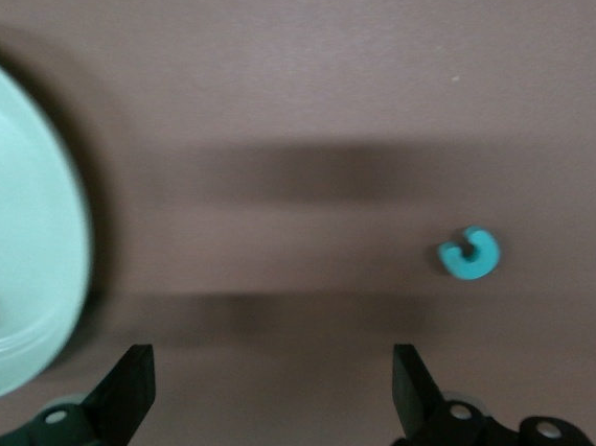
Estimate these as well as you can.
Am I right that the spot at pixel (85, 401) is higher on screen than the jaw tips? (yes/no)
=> No.
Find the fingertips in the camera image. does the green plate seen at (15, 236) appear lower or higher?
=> Higher.
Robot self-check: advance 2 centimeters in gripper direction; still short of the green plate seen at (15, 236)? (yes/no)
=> Yes.
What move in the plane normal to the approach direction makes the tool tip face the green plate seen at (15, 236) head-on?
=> Left by 13.8 centimeters and up by 3.9 centimeters.
